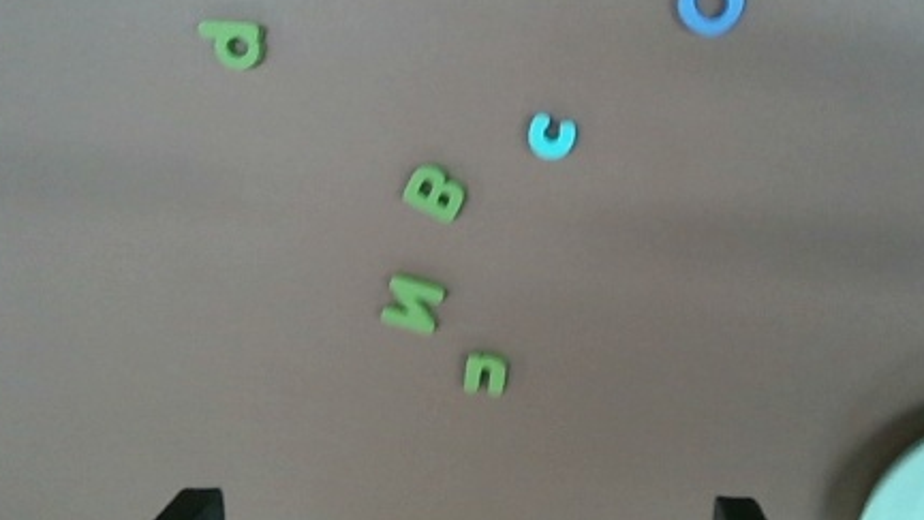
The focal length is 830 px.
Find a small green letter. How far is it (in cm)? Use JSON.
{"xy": [437, 193], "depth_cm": 46.2}
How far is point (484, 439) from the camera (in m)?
0.514
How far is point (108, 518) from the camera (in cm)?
53.9
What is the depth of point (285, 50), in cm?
44.8
